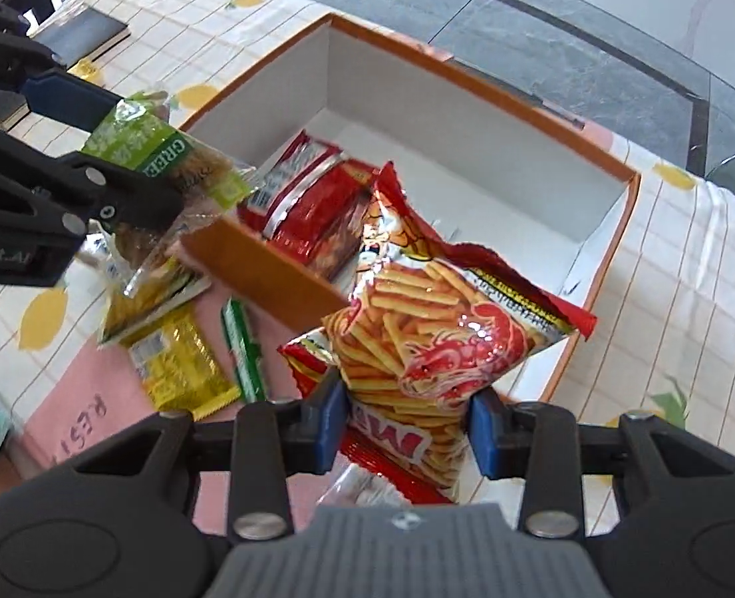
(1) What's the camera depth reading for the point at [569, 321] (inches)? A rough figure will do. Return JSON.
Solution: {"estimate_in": 5}
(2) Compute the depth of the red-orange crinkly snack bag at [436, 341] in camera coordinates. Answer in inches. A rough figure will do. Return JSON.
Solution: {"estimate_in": 5}
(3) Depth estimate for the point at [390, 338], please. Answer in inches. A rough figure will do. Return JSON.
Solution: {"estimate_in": 5}
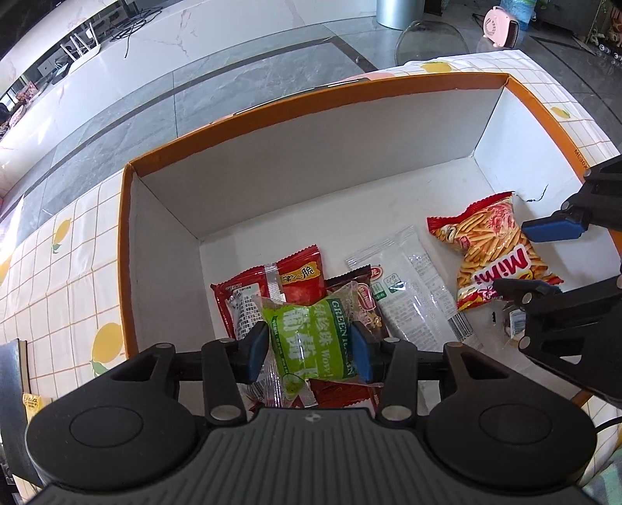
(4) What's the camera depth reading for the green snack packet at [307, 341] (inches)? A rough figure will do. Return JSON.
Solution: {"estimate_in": 5}
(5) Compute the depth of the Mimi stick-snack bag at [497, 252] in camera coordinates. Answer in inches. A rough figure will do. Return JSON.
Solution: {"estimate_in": 7}
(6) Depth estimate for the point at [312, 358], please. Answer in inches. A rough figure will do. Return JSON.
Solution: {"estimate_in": 5}
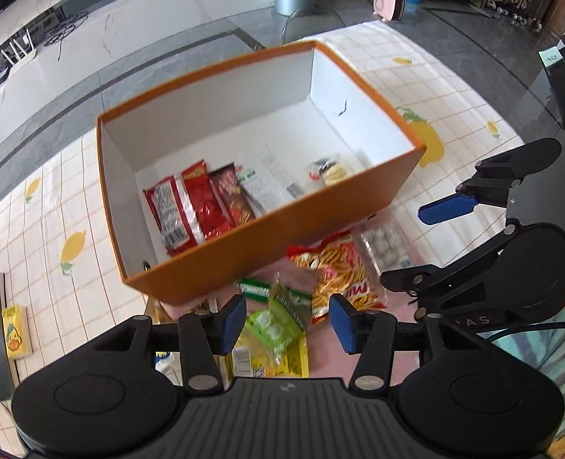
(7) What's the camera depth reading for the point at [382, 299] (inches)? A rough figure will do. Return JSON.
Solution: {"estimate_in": 11}
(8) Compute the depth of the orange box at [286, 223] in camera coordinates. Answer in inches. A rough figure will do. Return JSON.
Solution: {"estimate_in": 9}
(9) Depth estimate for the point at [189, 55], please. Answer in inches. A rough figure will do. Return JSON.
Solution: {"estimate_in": 44}
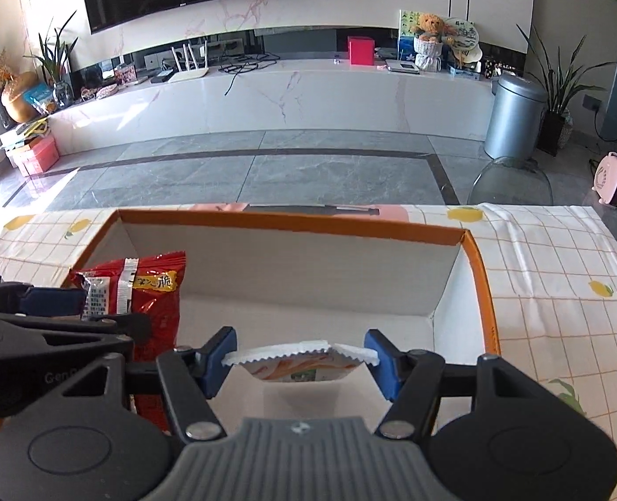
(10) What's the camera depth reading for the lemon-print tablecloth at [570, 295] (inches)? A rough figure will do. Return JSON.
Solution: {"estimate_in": 12}
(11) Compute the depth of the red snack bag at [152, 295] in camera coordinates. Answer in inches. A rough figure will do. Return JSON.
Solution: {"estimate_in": 7}
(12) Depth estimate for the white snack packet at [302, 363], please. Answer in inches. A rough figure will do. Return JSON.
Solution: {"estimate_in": 5}
